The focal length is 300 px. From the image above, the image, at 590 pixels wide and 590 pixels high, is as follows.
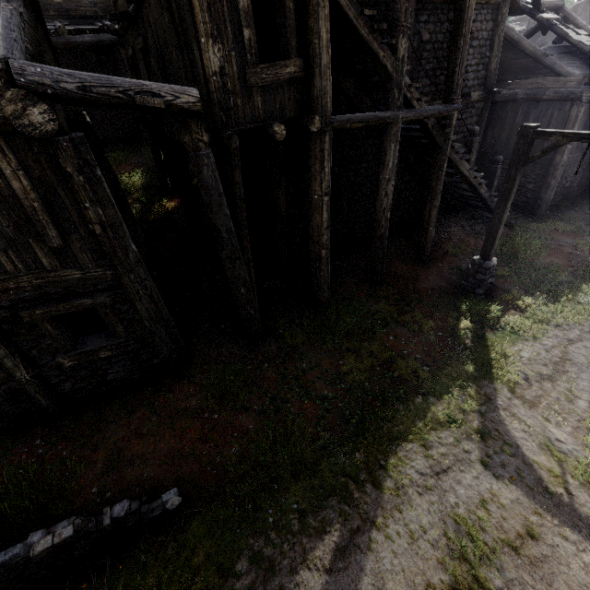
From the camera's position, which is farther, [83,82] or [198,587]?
[83,82]

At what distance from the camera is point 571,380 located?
656 centimetres

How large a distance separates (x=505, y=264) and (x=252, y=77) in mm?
10786

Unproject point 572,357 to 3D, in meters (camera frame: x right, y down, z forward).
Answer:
(6.66, 1.50, 7.09)

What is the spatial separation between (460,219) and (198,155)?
1294 cm

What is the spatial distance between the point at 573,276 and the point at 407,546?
36.0 ft

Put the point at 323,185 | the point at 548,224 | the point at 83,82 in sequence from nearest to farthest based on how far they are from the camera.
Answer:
the point at 83,82 → the point at 323,185 → the point at 548,224

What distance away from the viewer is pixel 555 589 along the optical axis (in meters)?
3.82

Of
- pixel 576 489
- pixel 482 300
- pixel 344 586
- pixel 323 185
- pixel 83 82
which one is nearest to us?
pixel 344 586

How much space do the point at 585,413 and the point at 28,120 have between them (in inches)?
425

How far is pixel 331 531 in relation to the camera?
433 cm

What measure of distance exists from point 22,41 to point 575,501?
1117cm

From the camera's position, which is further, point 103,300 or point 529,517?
point 103,300

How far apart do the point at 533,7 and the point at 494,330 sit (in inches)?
577

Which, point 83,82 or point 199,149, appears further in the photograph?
point 199,149

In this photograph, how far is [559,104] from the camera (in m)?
12.6

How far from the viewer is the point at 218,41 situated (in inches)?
203

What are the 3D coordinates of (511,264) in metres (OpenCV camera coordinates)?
(8.10, -1.16, 11.05)

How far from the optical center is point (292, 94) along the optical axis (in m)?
6.29

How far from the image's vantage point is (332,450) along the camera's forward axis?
5.51 m

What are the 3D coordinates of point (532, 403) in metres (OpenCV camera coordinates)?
(4.91, 2.24, 6.11)

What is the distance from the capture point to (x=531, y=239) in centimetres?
1151

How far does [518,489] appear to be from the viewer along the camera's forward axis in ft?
15.8
